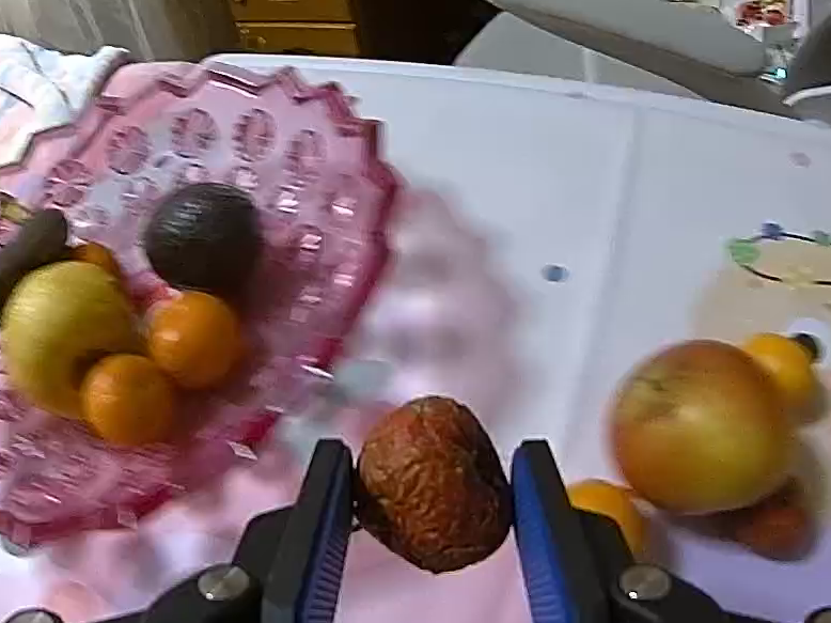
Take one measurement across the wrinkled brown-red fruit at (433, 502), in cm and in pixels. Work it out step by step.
True size: about 3.2 cm
Edges: (395, 408), (461, 570)
Size in pixels = sqrt((461 - 395)^2 + (570 - 408)^2) = 175 px
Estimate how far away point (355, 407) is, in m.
0.279
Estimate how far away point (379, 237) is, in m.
0.244
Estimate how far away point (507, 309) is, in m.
0.302
